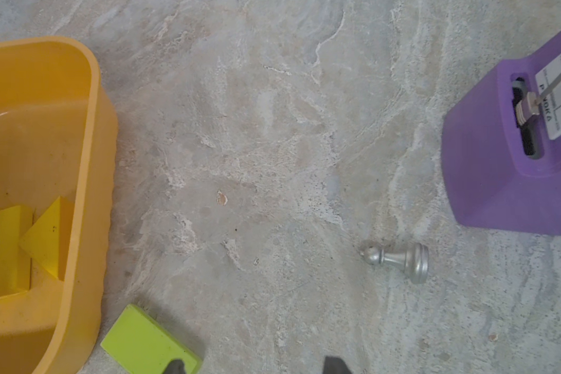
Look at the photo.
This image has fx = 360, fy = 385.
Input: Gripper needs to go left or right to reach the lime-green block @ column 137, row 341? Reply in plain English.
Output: Left!
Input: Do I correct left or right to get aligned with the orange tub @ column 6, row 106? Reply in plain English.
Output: That's left.
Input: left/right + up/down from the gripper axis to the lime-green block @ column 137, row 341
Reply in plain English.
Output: Go 7.7 cm to the left and 10.8 cm down.
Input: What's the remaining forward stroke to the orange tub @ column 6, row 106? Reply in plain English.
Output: That'd be 25.0 cm.
